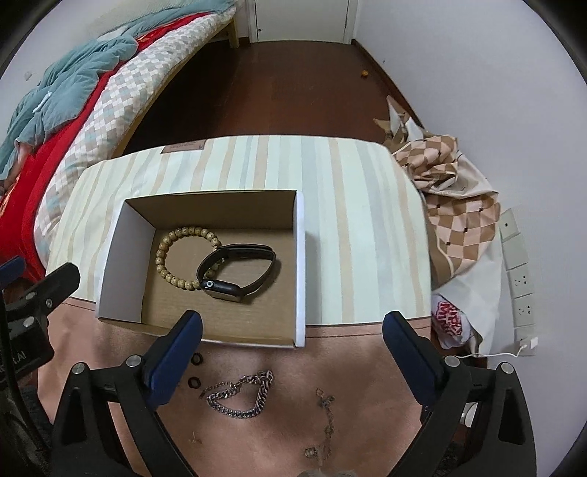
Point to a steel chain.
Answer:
(235, 398)

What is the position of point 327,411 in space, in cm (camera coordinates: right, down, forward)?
(3.3, 15.5, 17.5)

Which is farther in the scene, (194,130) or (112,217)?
(194,130)

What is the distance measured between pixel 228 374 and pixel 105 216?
276 mm

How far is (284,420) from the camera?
172 mm

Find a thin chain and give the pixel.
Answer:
[328,418]

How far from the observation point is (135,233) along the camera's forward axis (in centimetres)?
19.5

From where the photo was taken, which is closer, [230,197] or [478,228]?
[230,197]

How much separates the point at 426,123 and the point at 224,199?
3.568 ft

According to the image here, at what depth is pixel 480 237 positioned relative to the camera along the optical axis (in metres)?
0.456

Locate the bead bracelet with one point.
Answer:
(161, 253)

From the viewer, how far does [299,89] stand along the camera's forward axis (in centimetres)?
102.7

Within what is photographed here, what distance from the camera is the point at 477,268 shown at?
19.67 inches

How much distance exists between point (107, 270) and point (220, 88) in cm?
134.4

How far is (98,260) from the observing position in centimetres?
22.1

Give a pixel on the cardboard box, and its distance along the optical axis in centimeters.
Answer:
(301, 257), 15.5 centimeters

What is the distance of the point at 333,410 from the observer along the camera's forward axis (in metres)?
0.176

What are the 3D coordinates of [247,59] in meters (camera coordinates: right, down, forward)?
(-0.335, -1.409, 1.211)

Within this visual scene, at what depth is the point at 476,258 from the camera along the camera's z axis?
1.470 feet

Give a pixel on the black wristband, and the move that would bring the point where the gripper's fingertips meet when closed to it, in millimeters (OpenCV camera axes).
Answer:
(253, 250), offset (-37, -36, 81)

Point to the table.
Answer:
(367, 228)

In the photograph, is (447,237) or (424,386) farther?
(447,237)

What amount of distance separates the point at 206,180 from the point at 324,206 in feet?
0.491
